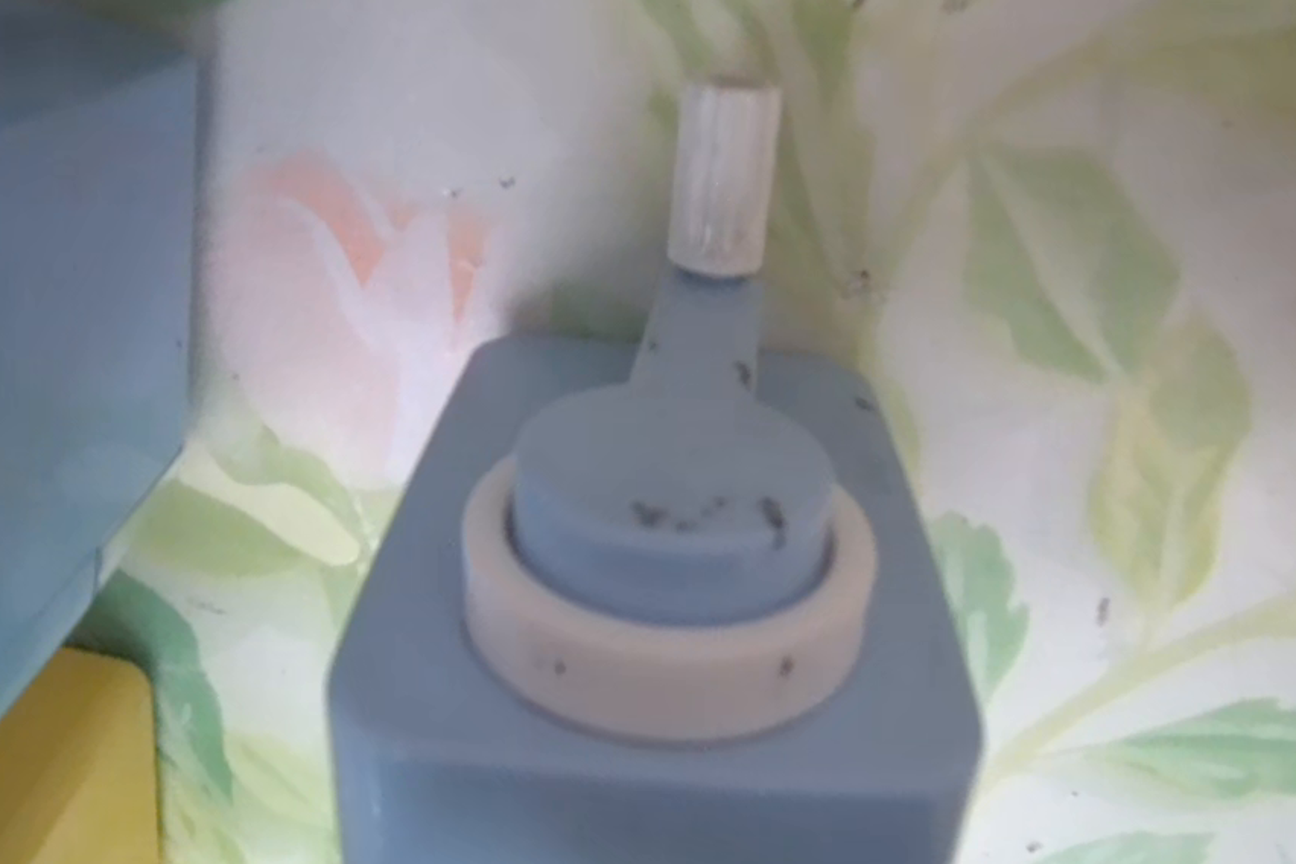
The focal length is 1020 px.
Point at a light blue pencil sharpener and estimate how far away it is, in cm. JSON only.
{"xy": [650, 679], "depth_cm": 7.8}
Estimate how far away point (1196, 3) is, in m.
0.117
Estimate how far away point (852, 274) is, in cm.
13.4
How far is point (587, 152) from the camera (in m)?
0.128
